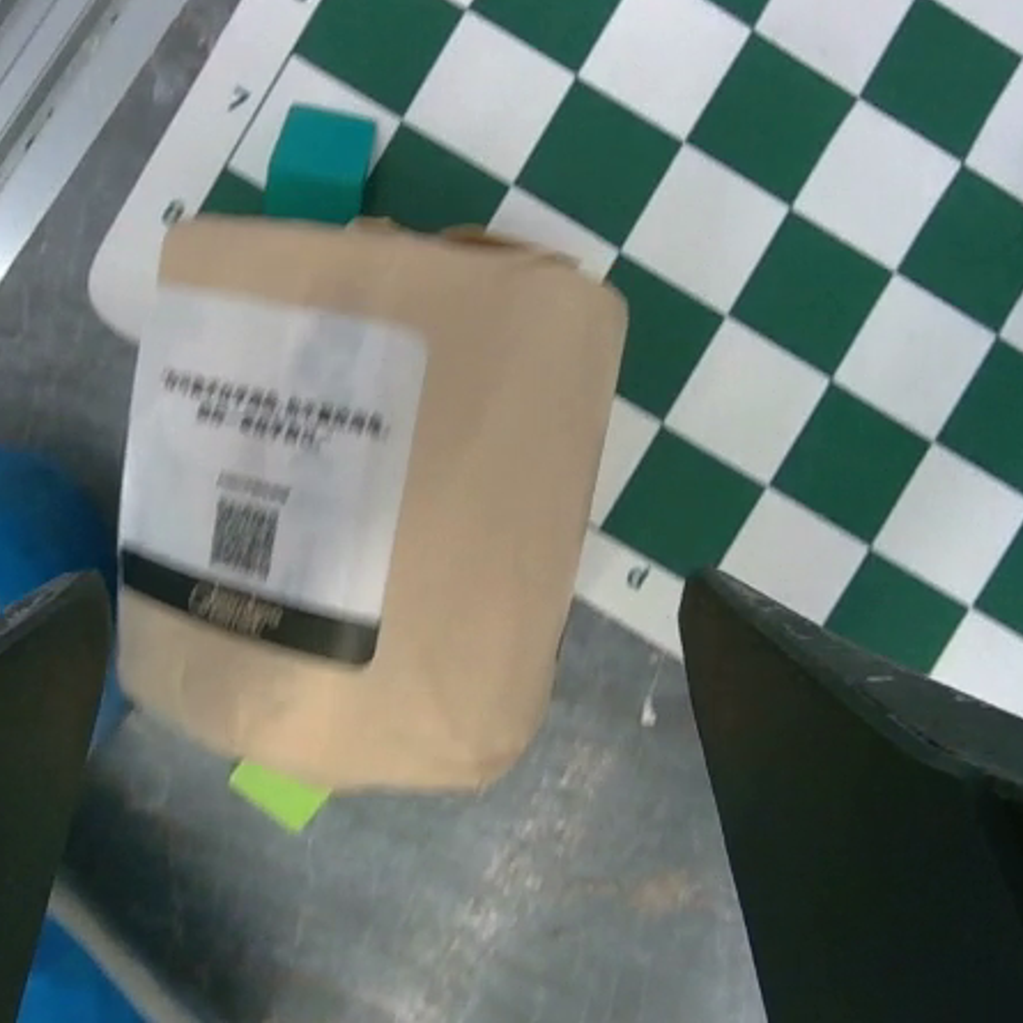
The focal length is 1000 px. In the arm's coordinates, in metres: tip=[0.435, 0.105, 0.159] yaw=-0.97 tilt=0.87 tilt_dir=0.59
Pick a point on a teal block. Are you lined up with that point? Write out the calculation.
Teal block: pixel (320, 162)
Going straight down, the gripper lands at: (391, 567)
Gap right in the image: about -0.019 m
Gap up in the image: about 0.101 m
Image right, in the arm's axes = (cos(yaw), sin(yaw)) = (cos(-0.97), sin(-0.97)) = (0.565, -0.825)
Image up, in the arm's axes = (-sin(yaw), cos(yaw)) = (0.825, 0.565)
Move = gap right * image right + gap up * image up = -0.019 * (0.565, -0.825) + 0.101 * (0.825, 0.565) = (0.073, 0.073) m
Goal = tip + move = (0.435, 0.105) + (0.073, 0.073) = (0.508, 0.178) m
Length of the move = sqrt(0.073^2 + 0.073^2) = 0.103 m
Lined up (within 0.02 m)? 0.103 >= 0.02, so no
